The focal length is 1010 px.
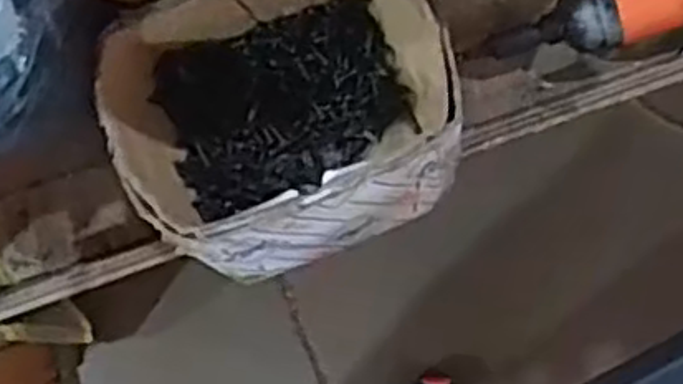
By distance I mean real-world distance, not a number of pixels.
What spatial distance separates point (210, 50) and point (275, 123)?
55mm

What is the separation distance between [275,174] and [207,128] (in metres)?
0.048

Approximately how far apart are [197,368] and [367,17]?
0.783m

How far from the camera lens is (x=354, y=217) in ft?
1.622

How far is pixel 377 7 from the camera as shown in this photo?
0.560 m

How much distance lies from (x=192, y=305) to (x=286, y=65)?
73.9 centimetres

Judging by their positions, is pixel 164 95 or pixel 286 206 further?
pixel 164 95

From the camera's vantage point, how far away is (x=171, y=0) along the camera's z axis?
0.510 m

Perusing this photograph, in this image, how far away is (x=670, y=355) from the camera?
318 millimetres

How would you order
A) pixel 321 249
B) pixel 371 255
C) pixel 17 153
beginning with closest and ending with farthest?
pixel 321 249 < pixel 17 153 < pixel 371 255

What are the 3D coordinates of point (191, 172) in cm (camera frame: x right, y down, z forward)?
(-8.0, -1.0, 55.0)

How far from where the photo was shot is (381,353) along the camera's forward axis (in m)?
1.226

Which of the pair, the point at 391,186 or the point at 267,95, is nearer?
the point at 391,186

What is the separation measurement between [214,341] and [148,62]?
0.744m

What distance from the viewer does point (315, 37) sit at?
0.565 m

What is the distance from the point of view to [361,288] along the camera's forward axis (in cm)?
122.9

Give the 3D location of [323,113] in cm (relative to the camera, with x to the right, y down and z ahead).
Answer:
(-1.0, -4.3, 55.5)

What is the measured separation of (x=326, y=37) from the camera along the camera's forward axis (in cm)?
56.4

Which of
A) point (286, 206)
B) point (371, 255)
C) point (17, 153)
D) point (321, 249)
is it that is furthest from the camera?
point (371, 255)

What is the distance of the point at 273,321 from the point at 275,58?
2.388 ft

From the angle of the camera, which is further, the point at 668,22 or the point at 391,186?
the point at 668,22

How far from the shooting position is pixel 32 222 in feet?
1.969

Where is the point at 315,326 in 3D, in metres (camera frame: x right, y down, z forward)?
(-0.031, 0.164, 1.243)
